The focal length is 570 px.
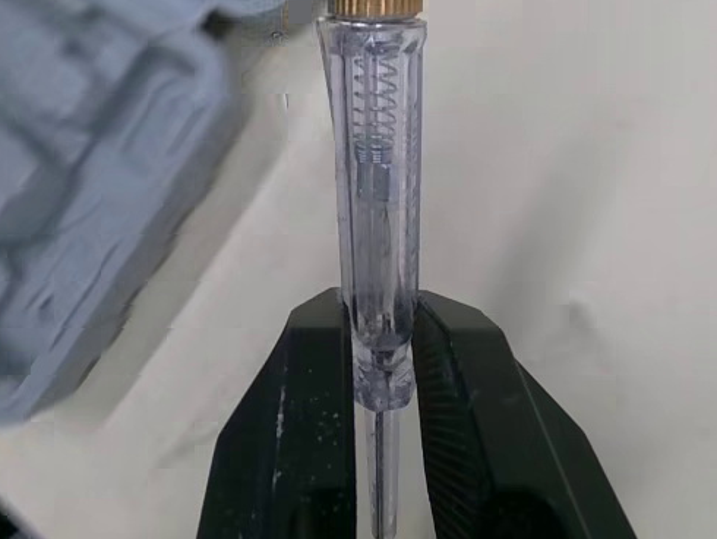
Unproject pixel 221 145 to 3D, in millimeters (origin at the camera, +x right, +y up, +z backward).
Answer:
(-36, 32, -148)

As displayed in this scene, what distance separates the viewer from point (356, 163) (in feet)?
0.271

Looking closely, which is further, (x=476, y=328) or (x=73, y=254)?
(x=73, y=254)

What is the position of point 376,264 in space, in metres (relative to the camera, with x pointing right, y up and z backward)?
(0.003, 0.001, -0.090)

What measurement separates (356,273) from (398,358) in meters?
0.017

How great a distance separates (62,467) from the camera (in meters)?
0.164

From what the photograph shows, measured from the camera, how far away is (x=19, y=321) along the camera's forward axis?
159mm

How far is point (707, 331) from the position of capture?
130 millimetres

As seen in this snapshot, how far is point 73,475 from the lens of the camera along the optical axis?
163mm

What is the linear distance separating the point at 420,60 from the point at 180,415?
11.7 centimetres

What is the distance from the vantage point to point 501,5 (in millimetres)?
142

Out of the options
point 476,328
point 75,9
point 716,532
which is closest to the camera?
point 476,328

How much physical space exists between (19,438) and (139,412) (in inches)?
1.67

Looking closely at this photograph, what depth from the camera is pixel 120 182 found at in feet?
0.513

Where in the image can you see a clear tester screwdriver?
(373, 201)

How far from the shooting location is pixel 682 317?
0.431ft

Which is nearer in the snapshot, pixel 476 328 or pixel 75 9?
pixel 476 328

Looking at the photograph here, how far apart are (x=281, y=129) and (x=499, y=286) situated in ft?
0.227
